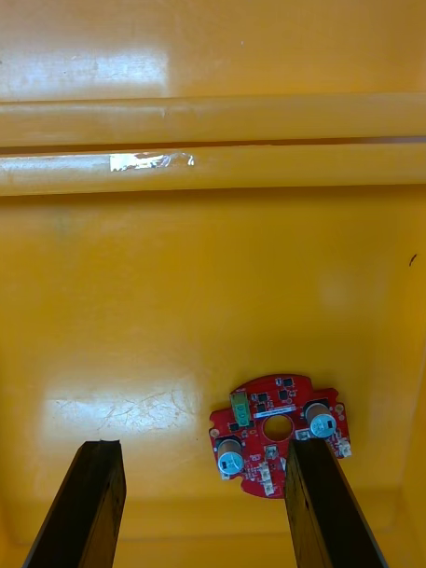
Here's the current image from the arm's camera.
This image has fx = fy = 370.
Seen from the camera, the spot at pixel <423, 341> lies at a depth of 23.6 cm.
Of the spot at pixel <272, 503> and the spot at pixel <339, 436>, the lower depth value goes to the spot at pixel <339, 436>.
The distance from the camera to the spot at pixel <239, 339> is 23.1 cm.
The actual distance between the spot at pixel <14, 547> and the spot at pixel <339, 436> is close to 26.2 cm.
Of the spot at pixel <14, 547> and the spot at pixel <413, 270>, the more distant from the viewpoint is the spot at pixel <14, 547>.
